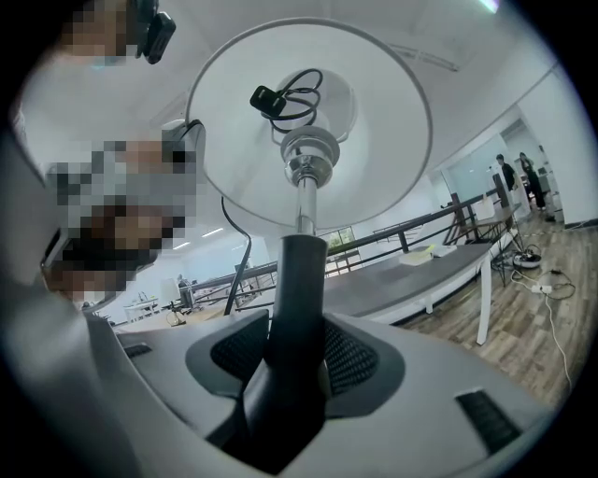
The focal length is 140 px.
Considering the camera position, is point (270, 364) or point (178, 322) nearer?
point (270, 364)

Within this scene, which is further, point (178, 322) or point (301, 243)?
point (178, 322)

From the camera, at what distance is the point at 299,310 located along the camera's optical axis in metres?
0.087

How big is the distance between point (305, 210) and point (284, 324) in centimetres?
8.4

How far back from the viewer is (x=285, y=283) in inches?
3.68

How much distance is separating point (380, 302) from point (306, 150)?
2.273ft

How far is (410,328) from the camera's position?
1121 millimetres

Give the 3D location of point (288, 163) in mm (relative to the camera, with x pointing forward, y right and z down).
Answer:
(120, -10, -68)

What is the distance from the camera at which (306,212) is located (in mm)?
107

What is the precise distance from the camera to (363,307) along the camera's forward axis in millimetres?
582

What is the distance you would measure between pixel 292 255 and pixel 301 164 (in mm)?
80

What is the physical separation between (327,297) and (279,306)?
887mm

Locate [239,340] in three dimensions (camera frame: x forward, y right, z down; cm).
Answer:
(6.8, -3.4, 5.9)

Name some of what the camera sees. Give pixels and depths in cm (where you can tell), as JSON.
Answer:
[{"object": "shiny metal rod", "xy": [303, 201], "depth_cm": 11.0}, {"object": "black cord", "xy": [285, 94]}]

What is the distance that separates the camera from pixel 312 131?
12.1cm

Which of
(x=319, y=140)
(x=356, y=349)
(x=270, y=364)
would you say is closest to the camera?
(x=356, y=349)

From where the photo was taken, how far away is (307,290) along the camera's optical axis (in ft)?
0.299

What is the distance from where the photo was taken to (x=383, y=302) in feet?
1.797
